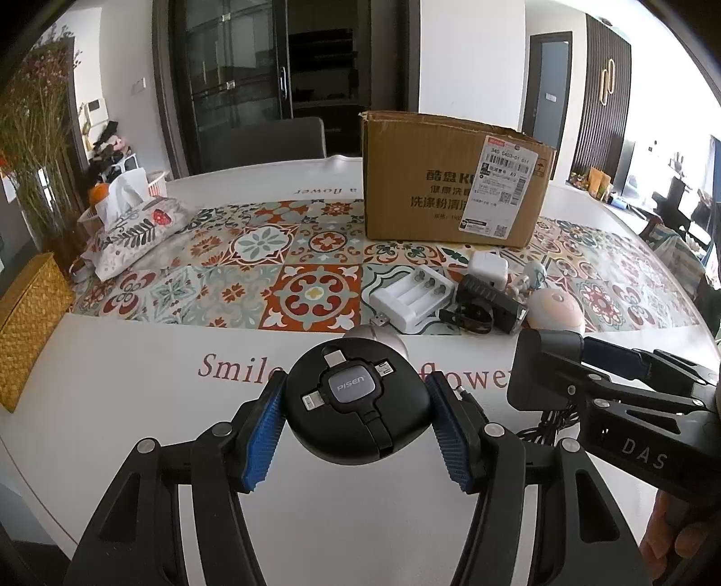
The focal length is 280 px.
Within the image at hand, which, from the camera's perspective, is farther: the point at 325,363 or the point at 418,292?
the point at 418,292

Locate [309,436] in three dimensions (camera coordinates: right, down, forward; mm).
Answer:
(-17, 46, 90)

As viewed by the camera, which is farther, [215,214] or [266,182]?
[266,182]

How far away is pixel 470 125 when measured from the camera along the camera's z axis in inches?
12.95

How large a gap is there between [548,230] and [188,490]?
591 millimetres

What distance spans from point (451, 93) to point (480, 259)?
140.3 cm

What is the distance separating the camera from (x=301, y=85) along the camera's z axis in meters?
2.471

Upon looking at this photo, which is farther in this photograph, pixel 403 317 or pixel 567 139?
pixel 567 139

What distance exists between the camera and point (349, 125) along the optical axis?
2.797 m

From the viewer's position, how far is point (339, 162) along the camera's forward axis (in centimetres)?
62.3

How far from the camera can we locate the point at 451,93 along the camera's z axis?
3.560 ft

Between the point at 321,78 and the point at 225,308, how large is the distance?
135.56 inches

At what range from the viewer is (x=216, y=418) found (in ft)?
0.596

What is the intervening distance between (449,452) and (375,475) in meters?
0.097

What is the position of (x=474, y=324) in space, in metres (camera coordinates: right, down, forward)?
(0.106, 0.016, 0.234)

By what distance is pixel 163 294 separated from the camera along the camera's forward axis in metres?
0.287

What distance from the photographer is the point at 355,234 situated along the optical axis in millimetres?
362

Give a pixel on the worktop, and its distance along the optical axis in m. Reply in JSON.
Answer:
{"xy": [135, 361], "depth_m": 0.215}
